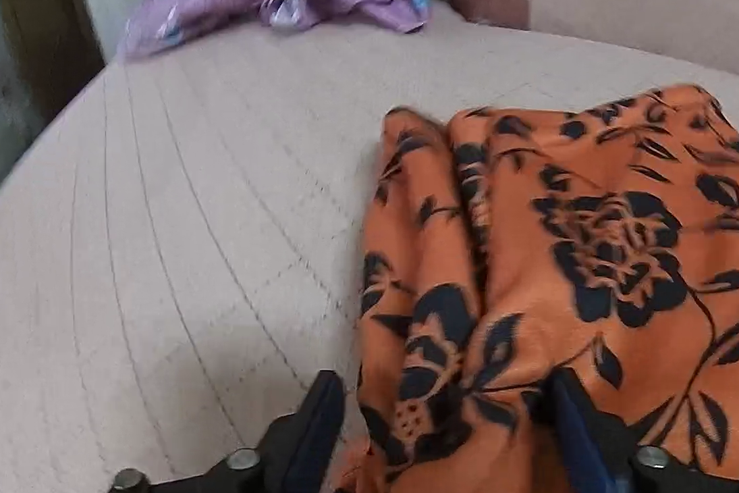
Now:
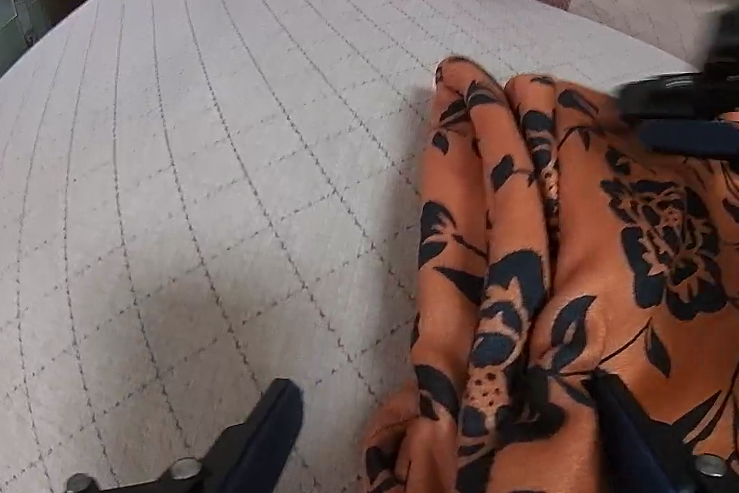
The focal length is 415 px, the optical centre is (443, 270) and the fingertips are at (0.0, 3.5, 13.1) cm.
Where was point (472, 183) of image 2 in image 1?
[408, 228]
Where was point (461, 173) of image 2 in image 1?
[400, 220]
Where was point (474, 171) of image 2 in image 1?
[408, 217]
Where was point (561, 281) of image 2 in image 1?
[490, 306]
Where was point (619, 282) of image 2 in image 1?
[553, 297]
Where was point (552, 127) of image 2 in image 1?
[484, 157]
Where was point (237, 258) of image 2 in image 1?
[219, 332]
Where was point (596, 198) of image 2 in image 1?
[525, 218]
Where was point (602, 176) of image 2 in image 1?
[533, 196]
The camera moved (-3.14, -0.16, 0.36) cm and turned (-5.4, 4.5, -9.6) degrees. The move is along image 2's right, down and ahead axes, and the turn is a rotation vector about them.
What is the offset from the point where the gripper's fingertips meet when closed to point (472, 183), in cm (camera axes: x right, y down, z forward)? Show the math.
In image 1: (408, 228)
Lens distortion: small
With the camera's turn undone = (408, 228) rotated by (5.4, -4.5, 9.6) degrees = (385, 179)
Disparity in x = 385 − 472 = -87 px
Pixels from centre = 385 − 443 = -58 px
Depth = (focal length × move right − pixels from centre × move ahead) ÷ disparity = (415 × (-3.14) − (-58) × 0.36) ÷ (-87) = (-1303.1 − (-20.88)) ÷ (-87) = -1282.22 ÷ (-87) = 14.7 cm
Right of the camera = (x − centre x) × depth ÷ focal length = (472 − 443) × 14.7 ÷ 415 = 1.0 cm
Down from the camera = (y − centre y) × depth ÷ focal length = (183 − 270) × 14.7 ÷ 415 = -3.1 cm
Offset = (right, down, depth) − fingertips = (1.0, -3.1, 14.7) − (0.0, 3.5, 13.1) = (1.0, -6.6, 1.6) cm
Between the fingers? no
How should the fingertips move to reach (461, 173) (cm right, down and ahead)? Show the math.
In image 1: (400, 220)
Lens distortion: small
With the camera's turn undone = (400, 220) rotated by (5.4, -4.5, 9.6) degrees = (378, 170)
Disparity in x = 378 − 461 = -83 px
Pixels from centre = 378 − 443 = -65 px
Depth = (focal length × move right − pixels from centre × move ahead) ÷ disparity = (415 × (-3.14) − (-65) × 0.36) ÷ (-83) = (-1303.1 − (-23.4)) ÷ (-83) = -1279.7 ÷ (-83) = 15.4 cm
Right of the camera = (x − centre x) × depth ÷ focal length = (461 − 443) × 15.4 ÷ 415 = 0.7 cm
Down from the camera = (y − centre y) × depth ÷ focal length = (173 − 270) × 15.4 ÷ 415 = -3.6 cm
Offset = (right, down, depth) − fingertips = (0.7, -3.6, 15.4) − (0.0, 3.5, 13.1) = (0.7, -7.1, 2.3) cm
Between the fingers? no
